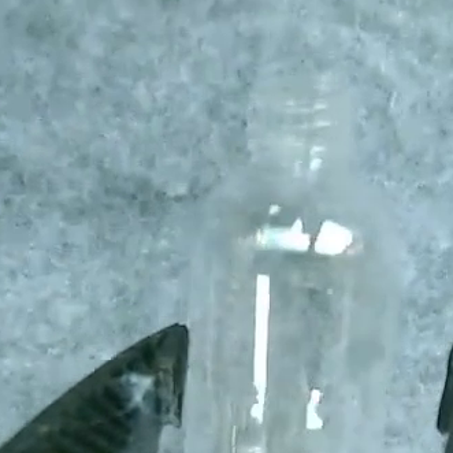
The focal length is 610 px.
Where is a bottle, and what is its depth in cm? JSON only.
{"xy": [294, 296], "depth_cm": 13.7}
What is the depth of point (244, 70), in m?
0.13
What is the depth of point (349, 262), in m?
0.14
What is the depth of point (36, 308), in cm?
14.3
